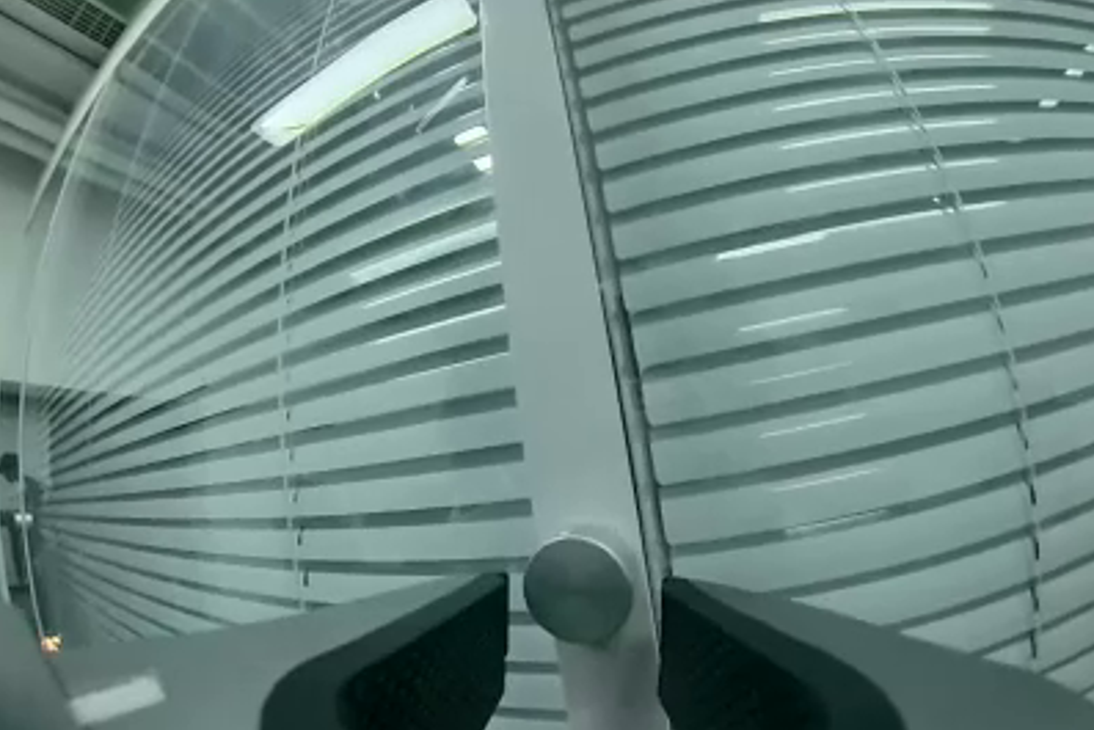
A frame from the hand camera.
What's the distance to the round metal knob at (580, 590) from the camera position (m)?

Approx. 0.105 meters.

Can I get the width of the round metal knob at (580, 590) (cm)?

Approx. 3.0 centimeters.

